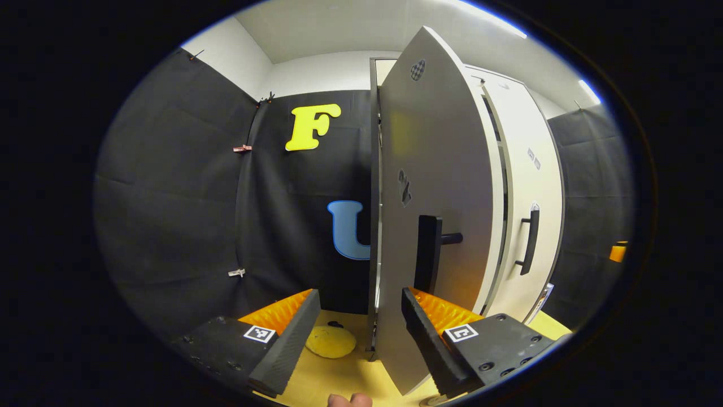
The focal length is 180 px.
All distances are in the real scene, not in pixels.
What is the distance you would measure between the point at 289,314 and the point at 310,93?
128.4 centimetres

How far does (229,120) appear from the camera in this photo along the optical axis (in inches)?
26.97

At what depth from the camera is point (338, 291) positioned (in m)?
0.845

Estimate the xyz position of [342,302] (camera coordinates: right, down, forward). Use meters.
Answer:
(-0.104, 0.593, 0.840)

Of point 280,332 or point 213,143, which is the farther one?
point 213,143

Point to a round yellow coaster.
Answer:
(330,342)

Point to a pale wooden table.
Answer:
(338, 384)

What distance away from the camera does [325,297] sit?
0.834m

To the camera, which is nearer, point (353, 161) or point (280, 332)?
point (280, 332)

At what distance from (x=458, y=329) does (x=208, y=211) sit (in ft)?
2.976

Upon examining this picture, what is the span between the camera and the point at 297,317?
0.300ft

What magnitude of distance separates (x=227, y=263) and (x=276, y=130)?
2.825ft

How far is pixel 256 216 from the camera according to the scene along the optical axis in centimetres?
81.2

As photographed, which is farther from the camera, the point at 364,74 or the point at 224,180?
the point at 364,74

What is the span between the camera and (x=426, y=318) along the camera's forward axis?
0.284 ft

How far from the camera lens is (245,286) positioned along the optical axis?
2.361 feet

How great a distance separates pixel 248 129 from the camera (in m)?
0.843

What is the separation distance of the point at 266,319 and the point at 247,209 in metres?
0.893

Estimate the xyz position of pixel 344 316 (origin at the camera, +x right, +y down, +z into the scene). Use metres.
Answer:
(-0.085, 0.651, 0.772)
